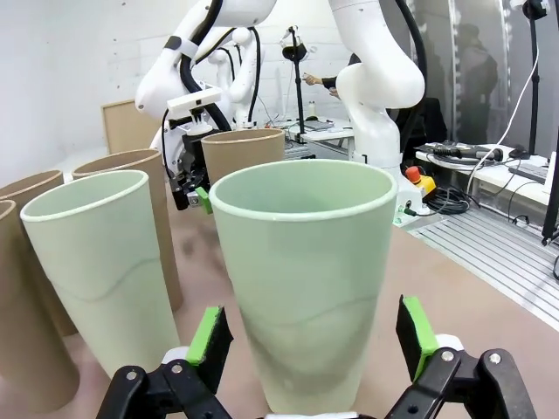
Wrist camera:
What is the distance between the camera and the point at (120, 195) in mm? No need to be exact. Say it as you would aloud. one hundred fifty-one millimetres
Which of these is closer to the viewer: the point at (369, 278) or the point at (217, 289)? the point at (369, 278)
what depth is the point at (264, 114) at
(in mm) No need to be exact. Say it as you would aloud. two thousand eight hundred thirteen millimetres
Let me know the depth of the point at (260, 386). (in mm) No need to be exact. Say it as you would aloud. two hundred seventeen millimetres
